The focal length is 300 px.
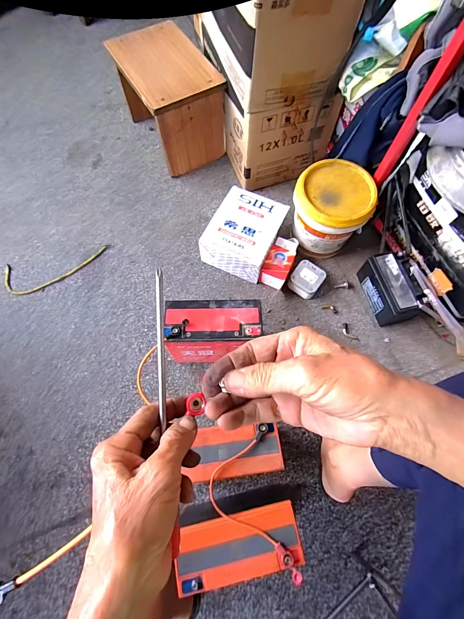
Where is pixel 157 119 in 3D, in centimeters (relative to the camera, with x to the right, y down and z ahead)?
(-17.5, -44.9, 72.3)

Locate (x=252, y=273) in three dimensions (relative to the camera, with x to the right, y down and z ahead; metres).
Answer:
(0.047, -0.085, 0.720)

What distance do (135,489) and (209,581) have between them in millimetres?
347

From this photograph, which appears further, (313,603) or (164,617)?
(313,603)

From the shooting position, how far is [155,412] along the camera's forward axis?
0.812 ft

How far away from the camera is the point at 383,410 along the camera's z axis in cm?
18.9

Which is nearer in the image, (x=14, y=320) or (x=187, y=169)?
(x=14, y=320)

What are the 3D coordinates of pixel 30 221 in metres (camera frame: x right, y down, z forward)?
(-0.544, -0.237, 0.823)

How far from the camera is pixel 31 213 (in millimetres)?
833

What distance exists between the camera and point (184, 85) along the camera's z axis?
0.719 metres

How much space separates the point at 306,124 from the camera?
0.724 metres

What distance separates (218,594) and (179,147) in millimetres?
982

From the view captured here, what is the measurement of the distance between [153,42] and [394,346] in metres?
0.960

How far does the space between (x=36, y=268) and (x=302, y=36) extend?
2.505 feet

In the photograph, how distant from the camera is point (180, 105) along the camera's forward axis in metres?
0.724

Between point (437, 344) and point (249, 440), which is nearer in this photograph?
point (249, 440)

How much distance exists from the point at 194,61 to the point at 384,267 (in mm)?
676

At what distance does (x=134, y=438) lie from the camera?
223 mm

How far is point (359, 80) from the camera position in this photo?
607 mm

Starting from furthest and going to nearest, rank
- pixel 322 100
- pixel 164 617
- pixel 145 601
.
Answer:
pixel 322 100 → pixel 164 617 → pixel 145 601

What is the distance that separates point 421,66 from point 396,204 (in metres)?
0.254

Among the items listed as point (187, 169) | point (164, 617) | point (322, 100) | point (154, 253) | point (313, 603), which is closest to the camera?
point (164, 617)

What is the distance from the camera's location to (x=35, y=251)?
786 millimetres
